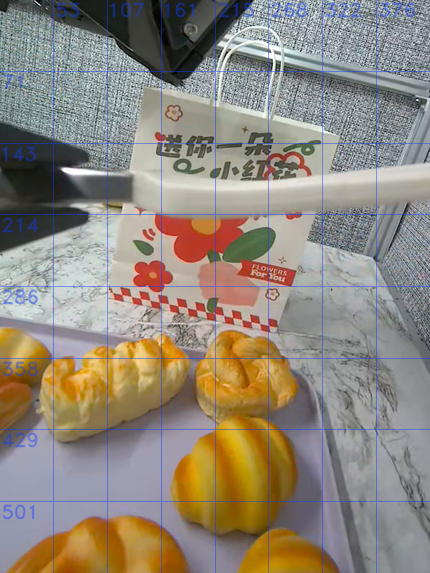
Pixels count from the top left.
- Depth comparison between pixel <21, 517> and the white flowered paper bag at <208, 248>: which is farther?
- The white flowered paper bag at <208, 248>.
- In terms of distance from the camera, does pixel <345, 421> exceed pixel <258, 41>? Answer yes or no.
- no
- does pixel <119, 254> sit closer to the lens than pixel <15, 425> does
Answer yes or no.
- no
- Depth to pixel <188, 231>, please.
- Maybe 0.426 meters.
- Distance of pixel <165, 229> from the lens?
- Estimated at 0.429 meters.
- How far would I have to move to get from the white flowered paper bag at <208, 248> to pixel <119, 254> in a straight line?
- It's about 0.106 meters.
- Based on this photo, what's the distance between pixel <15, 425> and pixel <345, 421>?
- Just about 0.276 meters.
